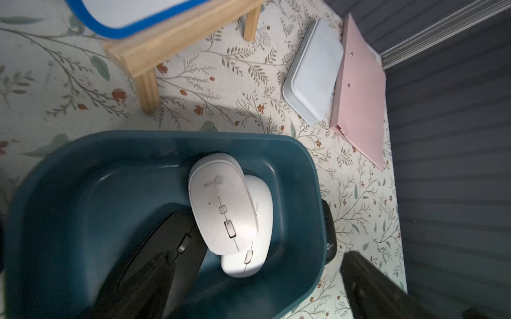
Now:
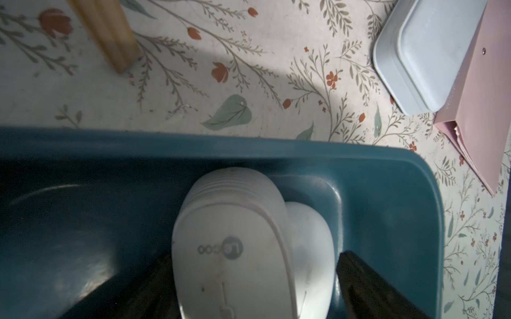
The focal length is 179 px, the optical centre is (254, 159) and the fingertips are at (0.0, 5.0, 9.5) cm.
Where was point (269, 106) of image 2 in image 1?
[227, 125]
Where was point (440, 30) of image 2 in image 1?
[314, 78]
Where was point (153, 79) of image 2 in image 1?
[165, 116]
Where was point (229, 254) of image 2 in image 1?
[218, 182]
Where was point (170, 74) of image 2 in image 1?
[173, 113]
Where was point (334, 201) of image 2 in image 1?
[272, 174]
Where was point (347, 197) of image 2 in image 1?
[278, 171]
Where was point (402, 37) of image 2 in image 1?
[293, 84]
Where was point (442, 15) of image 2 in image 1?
[313, 71]
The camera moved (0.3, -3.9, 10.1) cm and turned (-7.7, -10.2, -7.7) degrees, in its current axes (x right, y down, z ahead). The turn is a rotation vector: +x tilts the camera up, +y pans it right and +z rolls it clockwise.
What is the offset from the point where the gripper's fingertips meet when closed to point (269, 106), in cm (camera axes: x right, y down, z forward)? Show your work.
Match in image 1: (227, 125)
Lens distortion: small
With the camera's turn undone = (227, 125) rotated by (7.7, 10.2, 7.7) degrees = (265, 98)
Disparity in y = 98 - 106 = -8 px, too small to triangulate
Depth: about 12.9 cm
Right of the camera: about 1.0 cm
Down from the camera: about -3.6 cm
Offset = (right, down, depth) - fingertips = (1.0, -3.6, 12.9) - (0.0, 5.0, 9.5) = (1.0, -8.6, 3.4) cm
Is that point where the fingertips would close? no
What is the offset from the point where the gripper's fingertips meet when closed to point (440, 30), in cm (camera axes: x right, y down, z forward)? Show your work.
Match in image 1: (314, 78)
Lens distortion: small
With the camera's turn undone = (314, 78) rotated by (7.7, 10.2, 7.7) degrees = (373, 51)
Disparity in x = 373 - 440 = -67 px
Pixels from centre = 373 - 254 = 119 px
Depth = (focal length * move right - pixels from centre * move ahead) / disparity = (179 * 0.3 - 119 * 10.1) / (-67) = (53.7 - 1201.9) / (-67) = -1148.2 / (-67) = 17.1 cm
Right of the camera: about 17.8 cm
Down from the camera: about -11.6 cm
Offset = (right, down, depth) - fingertips = (17.8, -11.6, 17.1) - (0.0, 5.0, 9.5) = (17.8, -16.6, 7.6) cm
Is that point where the fingertips would close? no
